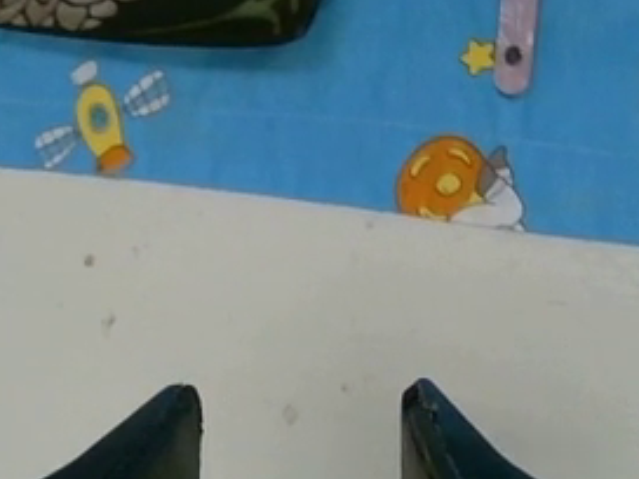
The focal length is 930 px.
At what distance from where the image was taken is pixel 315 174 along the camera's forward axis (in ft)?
1.116

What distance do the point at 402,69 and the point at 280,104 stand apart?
0.160 ft

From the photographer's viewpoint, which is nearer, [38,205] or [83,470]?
[83,470]

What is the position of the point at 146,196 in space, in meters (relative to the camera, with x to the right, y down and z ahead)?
(-0.069, -0.017, 0.375)

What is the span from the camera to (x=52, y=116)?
38.9 centimetres

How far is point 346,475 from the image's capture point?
0.353m

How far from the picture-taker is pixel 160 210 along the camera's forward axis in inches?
14.68

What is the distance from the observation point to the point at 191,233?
1.209 ft

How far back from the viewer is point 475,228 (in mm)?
317

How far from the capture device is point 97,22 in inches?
13.58

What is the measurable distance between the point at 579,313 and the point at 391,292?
6.7 cm

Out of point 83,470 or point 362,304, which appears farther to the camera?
point 362,304

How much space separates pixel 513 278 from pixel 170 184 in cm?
14.0

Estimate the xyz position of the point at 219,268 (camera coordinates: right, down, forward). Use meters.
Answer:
(-0.039, 0.012, 0.365)

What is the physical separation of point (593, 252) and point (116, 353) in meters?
0.203

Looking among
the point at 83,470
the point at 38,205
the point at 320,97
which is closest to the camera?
the point at 83,470

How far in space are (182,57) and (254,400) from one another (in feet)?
0.446

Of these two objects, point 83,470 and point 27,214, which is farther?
point 27,214

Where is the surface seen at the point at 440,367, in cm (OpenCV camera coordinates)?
(4.3, 4.6, 33.0)

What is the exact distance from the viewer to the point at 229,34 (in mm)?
321

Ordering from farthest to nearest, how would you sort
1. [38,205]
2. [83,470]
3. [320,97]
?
1. [38,205]
2. [320,97]
3. [83,470]

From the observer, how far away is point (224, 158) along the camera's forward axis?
1.168ft

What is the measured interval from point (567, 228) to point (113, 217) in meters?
0.184
